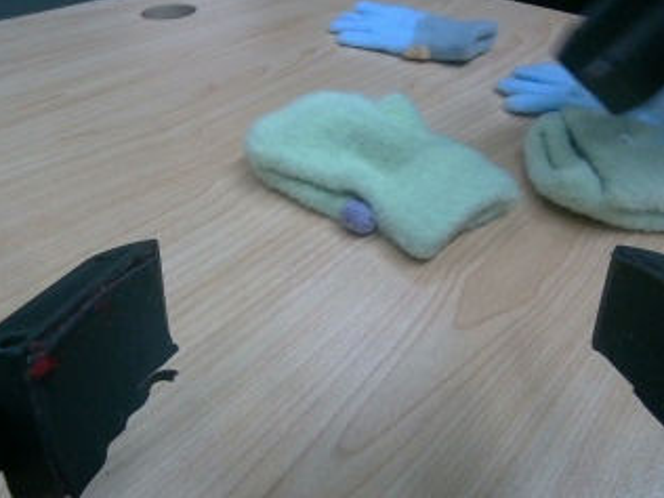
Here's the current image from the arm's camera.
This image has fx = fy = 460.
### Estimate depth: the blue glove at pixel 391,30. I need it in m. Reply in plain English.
Seen from the camera, the blue glove at pixel 391,30 lies at a depth of 0.349 m.

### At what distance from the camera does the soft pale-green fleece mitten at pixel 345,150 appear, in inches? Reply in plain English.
The soft pale-green fleece mitten at pixel 345,150 sits 7.9 in from the camera.

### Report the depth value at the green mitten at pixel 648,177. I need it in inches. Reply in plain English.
The distance from the camera to the green mitten at pixel 648,177 is 7.3 in.

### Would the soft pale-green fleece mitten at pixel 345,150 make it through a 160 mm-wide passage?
yep

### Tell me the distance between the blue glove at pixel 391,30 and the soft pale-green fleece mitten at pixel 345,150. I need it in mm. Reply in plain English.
The direct distance between the blue glove at pixel 391,30 and the soft pale-green fleece mitten at pixel 345,150 works out to 196 mm.

